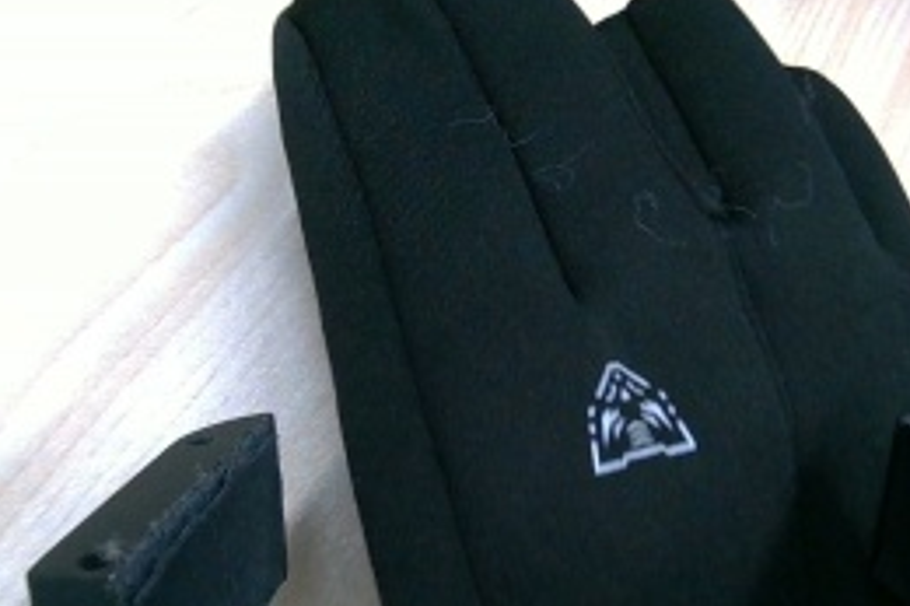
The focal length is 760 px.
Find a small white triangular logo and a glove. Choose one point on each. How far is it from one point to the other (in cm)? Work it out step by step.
Small white triangular logo: pixel (635, 425), depth ≈ 9.0 cm
Glove: pixel (645, 310), depth ≈ 9.5 cm
Offset across the image ≈ 1.5 cm
Depth offset = 9.5 − 9.0 = 0.5 cm
Distance = √(offset across the image² + depth offset²) = √(1.5² + 0.5²) = 1.6 cm
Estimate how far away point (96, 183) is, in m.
0.12
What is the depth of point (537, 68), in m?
0.11
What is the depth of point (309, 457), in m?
0.12
